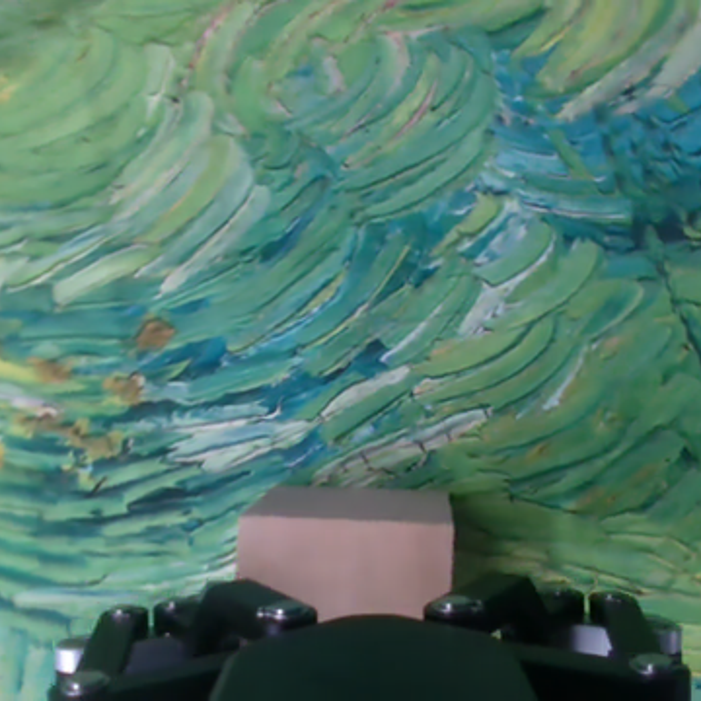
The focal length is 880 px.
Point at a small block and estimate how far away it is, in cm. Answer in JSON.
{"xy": [347, 552], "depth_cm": 23.2}
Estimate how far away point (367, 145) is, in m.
0.292
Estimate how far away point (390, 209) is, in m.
0.291
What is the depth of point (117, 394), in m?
0.295
